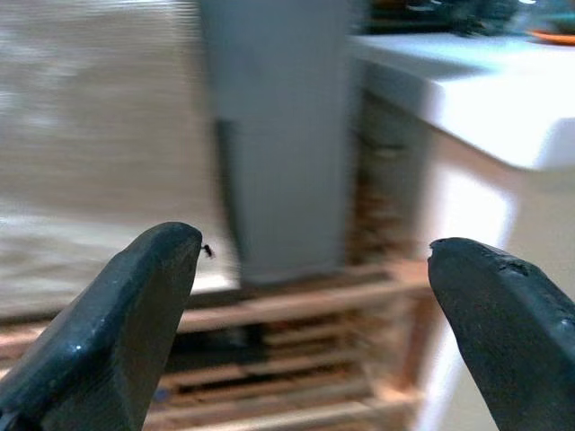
Along the camera's viewing axis, the surface at (73, 84) is 202 mm out.
The camera sees the surface at (494, 295) at a depth of 73 mm.
Relative to the camera, the surface at (504, 295) sits at a depth of 70 mm.
From the lens, the surface at (254, 119) is about 255 mm away.
